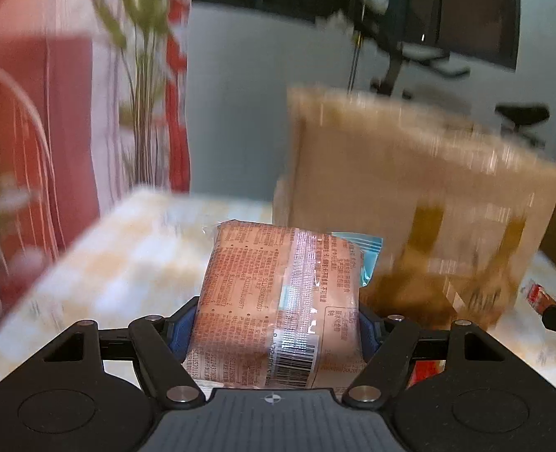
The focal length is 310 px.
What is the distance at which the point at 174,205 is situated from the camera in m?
0.538

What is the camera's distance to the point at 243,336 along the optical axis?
0.377 ft

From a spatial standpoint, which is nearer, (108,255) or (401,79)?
(108,255)

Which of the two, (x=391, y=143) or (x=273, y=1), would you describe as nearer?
(x=391, y=143)

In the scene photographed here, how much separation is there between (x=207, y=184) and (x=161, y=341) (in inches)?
48.74

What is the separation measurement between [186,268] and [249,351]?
0.289 m

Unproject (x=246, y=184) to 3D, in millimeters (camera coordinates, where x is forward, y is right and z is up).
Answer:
(1424, -144, 190)

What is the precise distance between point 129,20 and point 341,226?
1.776ft

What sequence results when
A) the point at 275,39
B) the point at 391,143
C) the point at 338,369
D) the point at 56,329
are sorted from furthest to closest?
the point at 275,39 → the point at 56,329 → the point at 391,143 → the point at 338,369

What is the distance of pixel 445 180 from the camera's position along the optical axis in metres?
0.226

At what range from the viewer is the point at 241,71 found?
1.156 meters

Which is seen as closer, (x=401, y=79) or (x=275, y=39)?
(x=275, y=39)

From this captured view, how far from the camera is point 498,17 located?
3.144 feet

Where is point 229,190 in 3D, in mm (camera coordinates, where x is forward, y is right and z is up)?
(1367, -218, 157)

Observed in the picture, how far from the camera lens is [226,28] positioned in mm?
1023

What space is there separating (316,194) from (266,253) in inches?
4.39

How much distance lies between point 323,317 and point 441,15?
1841 millimetres

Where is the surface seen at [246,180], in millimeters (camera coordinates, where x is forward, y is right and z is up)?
(1410, -144, 207)

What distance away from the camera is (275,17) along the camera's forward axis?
3.785ft

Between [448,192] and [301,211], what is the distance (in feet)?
0.417

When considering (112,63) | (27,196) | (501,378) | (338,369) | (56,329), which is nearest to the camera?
(501,378)

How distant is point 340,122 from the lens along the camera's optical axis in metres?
0.212

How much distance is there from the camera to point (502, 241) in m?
0.255
